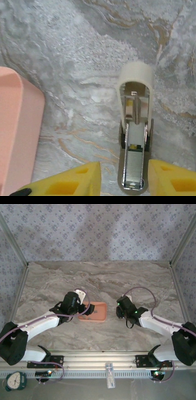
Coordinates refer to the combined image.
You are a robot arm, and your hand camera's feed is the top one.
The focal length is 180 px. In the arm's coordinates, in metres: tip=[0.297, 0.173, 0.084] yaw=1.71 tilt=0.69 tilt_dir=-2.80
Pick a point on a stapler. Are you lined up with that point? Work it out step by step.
Stapler: pixel (133, 129)
Going straight down, the gripper lands at: (135, 160)
Offset right in the image ≈ 0.000 m
Offset up in the image ≈ 0.024 m
Image right, in the arm's axes = (cos(yaw), sin(yaw)) = (cos(1.71), sin(1.71)) = (-0.139, 0.990)
Image up, in the arm's axes = (-sin(yaw), cos(yaw)) = (-0.990, -0.139)
Move = offset right · image right + offset up · image up = 0.000 · (-0.139, 0.990) + 0.024 · (-0.990, -0.139) = (-0.024, -0.003) m
Goal = tip + move = (0.297, 0.173) + (-0.024, -0.003) = (0.273, 0.170) m
Length of the move = √((-0.024)² + (-0.003)²) = 0.024 m
Lined up (within 0.02 m)? 0.024 ≥ 0.02, so no
